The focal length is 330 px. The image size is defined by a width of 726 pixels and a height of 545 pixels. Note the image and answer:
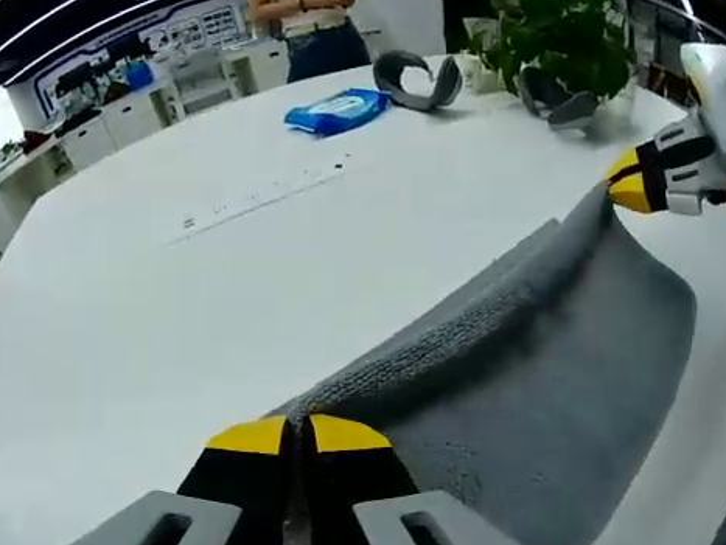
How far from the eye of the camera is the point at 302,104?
0.644m

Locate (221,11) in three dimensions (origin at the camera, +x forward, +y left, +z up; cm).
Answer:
(386.6, 216.5, 444.7)

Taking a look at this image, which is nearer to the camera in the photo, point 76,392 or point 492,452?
point 492,452

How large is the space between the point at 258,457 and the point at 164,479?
0.479ft

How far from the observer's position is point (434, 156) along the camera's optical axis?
408 mm

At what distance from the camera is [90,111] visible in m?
1.698

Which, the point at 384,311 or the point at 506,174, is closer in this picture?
the point at 384,311

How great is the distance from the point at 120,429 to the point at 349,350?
0.182m

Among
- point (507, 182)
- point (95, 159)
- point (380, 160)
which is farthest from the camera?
point (95, 159)

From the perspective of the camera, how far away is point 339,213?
0.333 metres

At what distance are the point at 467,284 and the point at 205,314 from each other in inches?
8.39

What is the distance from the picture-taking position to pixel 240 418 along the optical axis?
18.6 cm

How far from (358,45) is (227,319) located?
1212 millimetres

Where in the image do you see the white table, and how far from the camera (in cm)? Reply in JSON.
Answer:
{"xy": [213, 308], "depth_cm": 25.4}

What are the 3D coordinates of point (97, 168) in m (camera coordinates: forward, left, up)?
(0.609, 0.670, 0.272)

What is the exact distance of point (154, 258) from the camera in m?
0.311

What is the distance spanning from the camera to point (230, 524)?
0.048 meters

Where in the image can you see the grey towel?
[526, 356]

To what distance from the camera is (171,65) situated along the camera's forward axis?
1893mm
